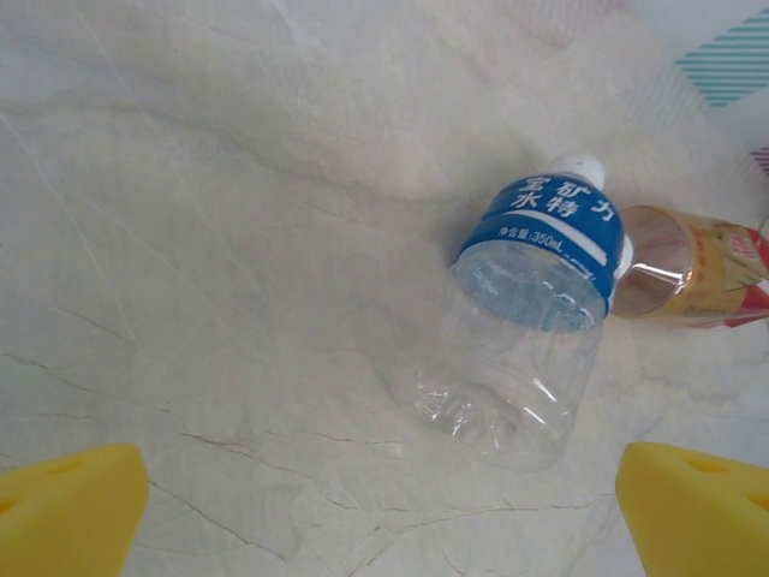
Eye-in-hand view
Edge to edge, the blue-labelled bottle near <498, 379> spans 6.5 cm.
